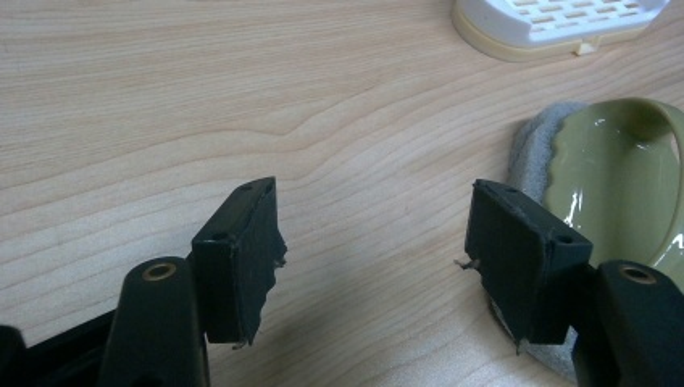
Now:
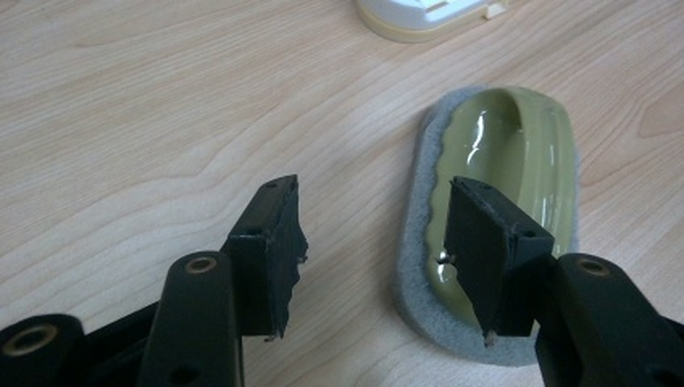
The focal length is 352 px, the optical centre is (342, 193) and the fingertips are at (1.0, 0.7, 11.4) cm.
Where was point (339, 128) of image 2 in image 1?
[434, 121]
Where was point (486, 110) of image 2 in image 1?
[604, 119]
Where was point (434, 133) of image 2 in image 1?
[544, 136]
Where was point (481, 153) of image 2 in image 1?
[600, 160]
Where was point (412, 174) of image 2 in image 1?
[514, 175]
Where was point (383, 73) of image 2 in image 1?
[477, 81]
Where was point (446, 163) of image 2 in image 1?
[559, 165]
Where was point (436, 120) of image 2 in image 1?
[545, 124]
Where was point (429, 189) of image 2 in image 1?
[542, 188]
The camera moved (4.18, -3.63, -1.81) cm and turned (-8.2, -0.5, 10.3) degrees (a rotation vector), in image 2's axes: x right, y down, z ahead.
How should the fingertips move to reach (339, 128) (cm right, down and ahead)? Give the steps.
Same point in image 1: (434, 121)
Lens distortion: small
Without the rotation = (434, 121) rotated by (8.2, 0.5, -10.3) degrees = (422, 50)
Disparity in x = 422 - 339 = 83 px
Pixels from centre = 422 - 342 = 80 px
Depth = (focal length * move right - pixels from centre * move ahead) / disparity = (352 * 4.18 - 80 * (-1.81)) / 83 = (1471.36 - (-144.8)) / 83 = 1616.16 / 83 = 19.5 cm
Right of the camera = (x - centre x) * depth / focal length = (339 - 342) * 19.5 / 352 = -0.2 cm
Down from the camera = (y - centre y) * depth / focal length = (128 - 193) * 19.5 / 352 = -3.6 cm
From the fingertips = (right, down, depth) - fingertips = (-0.2, -3.6, 19.5) - (1.0, 0.7, 11.4) = (-1.2, -4.3, 8.1) cm
Between the fingers? no
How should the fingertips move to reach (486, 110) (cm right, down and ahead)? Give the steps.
Same point in image 1: (604, 119)
Lens distortion: small
Without the rotation = (604, 119) rotated by (8.2, 0.5, -10.3) degrees = (599, 14)
Disparity in x = 599 - 486 = 113 px
Pixels from centre = 599 - 342 = 257 px
Depth = (focal length * move right - pixels from centre * move ahead) / disparity = (352 * 4.18 - 257 * (-1.81)) / 113 = (1471.36 - (-465.17)) / 113 = 1936.53 / 113 = 17.1 cm
Right of the camera = (x - centre x) * depth / focal length = (486 - 342) * 17.1 / 352 = 7.0 cm
Down from the camera = (y - centre y) * depth / focal length = (110 - 193) * 17.1 / 352 = -4.0 cm
From the fingertips = (right, down, depth) - fingertips = (7.0, -4.0, 17.1) - (1.0, 0.7, 11.4) = (6.0, -4.7, 5.7) cm
Between the fingers? no
